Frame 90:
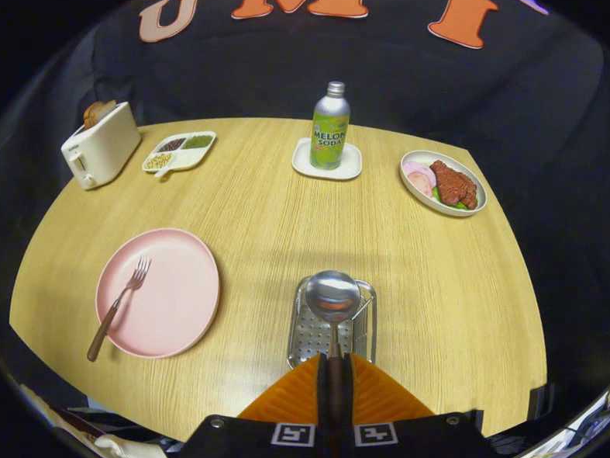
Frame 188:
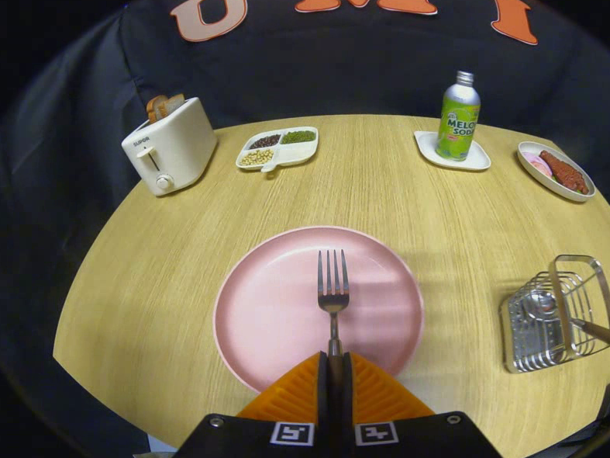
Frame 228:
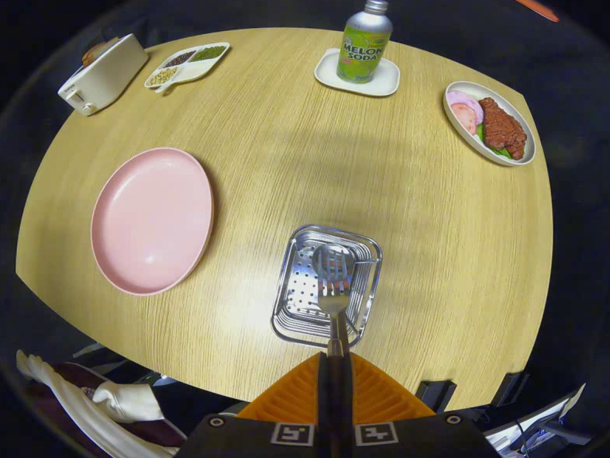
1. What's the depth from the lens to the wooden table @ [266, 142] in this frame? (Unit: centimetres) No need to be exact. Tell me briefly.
Looks like 33 centimetres.
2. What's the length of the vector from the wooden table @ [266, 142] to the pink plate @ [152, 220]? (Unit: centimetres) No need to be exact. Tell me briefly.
About 20 centimetres apart.
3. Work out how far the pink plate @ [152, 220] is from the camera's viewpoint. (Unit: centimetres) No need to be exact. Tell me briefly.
Estimated at 30 centimetres.
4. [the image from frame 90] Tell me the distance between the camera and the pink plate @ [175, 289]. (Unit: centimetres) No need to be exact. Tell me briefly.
Around 31 centimetres.
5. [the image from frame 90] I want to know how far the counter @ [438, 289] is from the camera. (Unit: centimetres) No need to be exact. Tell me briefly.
I'd say 32 centimetres.
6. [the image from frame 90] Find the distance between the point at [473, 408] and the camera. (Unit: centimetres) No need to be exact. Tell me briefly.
That's 19 centimetres.
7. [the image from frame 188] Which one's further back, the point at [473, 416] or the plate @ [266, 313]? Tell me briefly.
That's the plate @ [266, 313].
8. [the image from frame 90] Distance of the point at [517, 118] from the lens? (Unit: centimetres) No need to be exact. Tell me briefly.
About 51 centimetres from the camera.
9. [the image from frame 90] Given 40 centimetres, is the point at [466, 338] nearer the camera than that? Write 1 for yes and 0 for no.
1
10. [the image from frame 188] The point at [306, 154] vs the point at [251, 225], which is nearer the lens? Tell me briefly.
That's the point at [251, 225].
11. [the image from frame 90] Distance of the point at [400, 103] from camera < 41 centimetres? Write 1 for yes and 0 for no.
0
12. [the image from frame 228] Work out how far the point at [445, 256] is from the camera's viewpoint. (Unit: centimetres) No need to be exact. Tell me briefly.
It's 29 centimetres away.
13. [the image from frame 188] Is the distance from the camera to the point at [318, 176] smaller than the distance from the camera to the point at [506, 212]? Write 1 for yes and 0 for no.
0
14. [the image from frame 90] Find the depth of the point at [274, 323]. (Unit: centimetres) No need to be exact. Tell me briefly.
29 centimetres, roughly.
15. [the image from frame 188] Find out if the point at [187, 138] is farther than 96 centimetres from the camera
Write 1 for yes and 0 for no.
0
